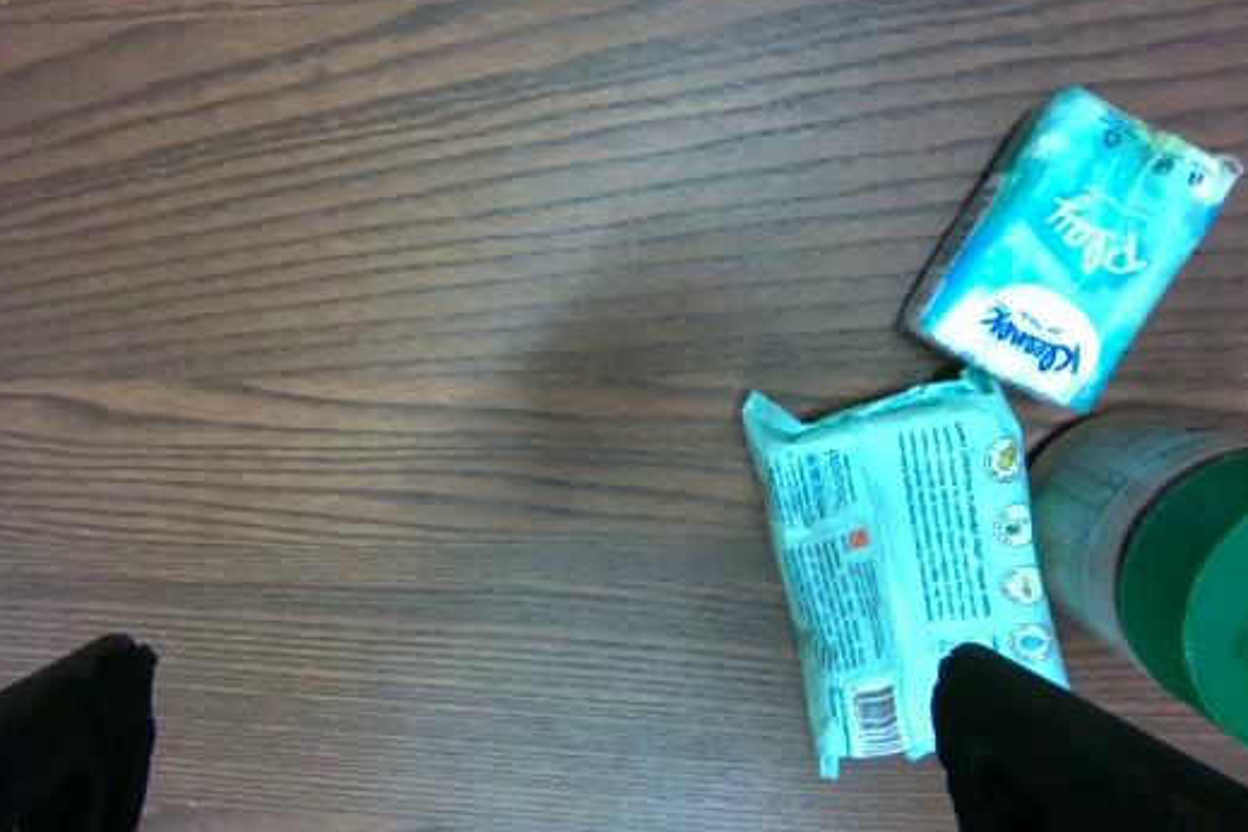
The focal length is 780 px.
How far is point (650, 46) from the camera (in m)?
0.239
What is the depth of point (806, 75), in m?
0.235
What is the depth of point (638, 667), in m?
0.264
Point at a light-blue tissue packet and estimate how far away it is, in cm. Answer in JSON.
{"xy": [1085, 220], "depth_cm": 20.5}
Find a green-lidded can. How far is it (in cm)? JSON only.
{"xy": [1186, 515], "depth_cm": 17.0}
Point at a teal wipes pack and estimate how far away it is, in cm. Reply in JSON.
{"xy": [893, 479], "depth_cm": 21.9}
